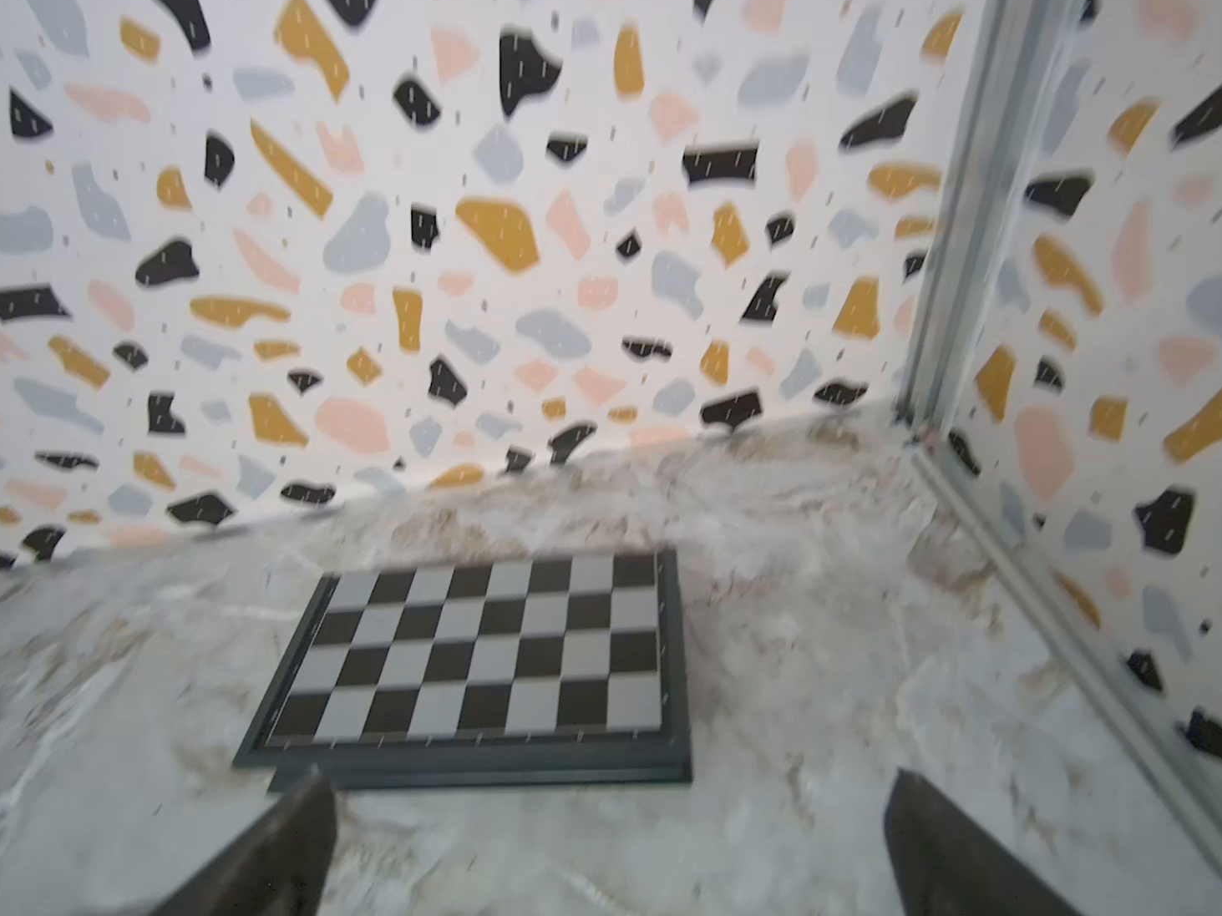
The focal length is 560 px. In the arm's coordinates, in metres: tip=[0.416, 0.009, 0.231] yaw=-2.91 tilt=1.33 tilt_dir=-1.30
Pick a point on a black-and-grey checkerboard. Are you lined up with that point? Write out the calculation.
Black-and-grey checkerboard: at (443, 667)
Going straight down, the gripper lands: below the picture
Error right in the picture ≈ -0.130 m
Error up in the picture ≈ 0.144 m
Picture right, in the arm's axes = (cos(yaw), sin(yaw)) = (cos(-2.91), sin(-2.91)) = (-0.973, -0.230)
Picture up, in the arm's axes = (-sin(yaw), cos(yaw)) = (0.230, -0.973)
Move = error right × picture right + error up × picture up = -0.130 × (-0.973, -0.230) + 0.144 × (0.230, -0.973) = (0.160, -0.110) m
Target = tip + move = (0.416, 0.009) + (0.160, -0.110) = (0.576, -0.101) m
Length of the move = √(0.160² + (-0.110)²) = 0.194 m
Lined up (within 0.02 m)? 0.194 ≥ 0.02, so no
